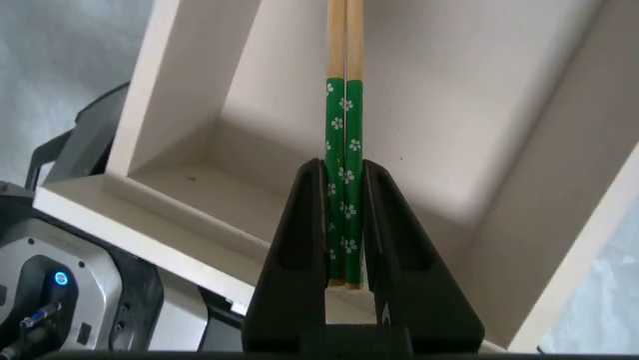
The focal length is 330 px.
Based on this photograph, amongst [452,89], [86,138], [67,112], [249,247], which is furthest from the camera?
[67,112]

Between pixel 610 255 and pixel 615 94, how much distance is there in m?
0.645

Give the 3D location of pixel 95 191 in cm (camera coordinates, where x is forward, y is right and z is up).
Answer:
(24.3, -16.5, -0.9)

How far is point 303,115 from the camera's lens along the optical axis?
37.1 centimetres

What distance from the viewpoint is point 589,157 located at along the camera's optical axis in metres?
0.239

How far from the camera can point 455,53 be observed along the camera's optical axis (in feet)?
1.131

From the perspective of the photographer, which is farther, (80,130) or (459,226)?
(80,130)

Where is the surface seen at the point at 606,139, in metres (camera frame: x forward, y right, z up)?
(0.230, 0.209, 0.029)

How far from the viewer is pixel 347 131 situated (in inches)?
5.52

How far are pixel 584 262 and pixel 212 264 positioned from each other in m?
0.253

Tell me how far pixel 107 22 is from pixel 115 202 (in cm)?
74.2

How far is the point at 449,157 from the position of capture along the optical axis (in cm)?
36.1

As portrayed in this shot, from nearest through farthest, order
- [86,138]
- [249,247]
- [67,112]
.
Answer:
1. [249,247]
2. [86,138]
3. [67,112]

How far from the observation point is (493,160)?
1.172ft

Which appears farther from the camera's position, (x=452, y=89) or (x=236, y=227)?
(x=452, y=89)

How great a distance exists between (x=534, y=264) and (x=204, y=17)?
1.090 feet

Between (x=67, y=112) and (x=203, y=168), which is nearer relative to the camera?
(x=203, y=168)

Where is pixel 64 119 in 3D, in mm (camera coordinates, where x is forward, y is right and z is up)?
(839, -651, 155)

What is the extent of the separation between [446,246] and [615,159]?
18.7 cm

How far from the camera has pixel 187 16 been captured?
0.251 m

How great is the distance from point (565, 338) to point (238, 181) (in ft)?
2.687

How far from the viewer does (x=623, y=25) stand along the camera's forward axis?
0.263m

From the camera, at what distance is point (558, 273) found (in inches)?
8.84
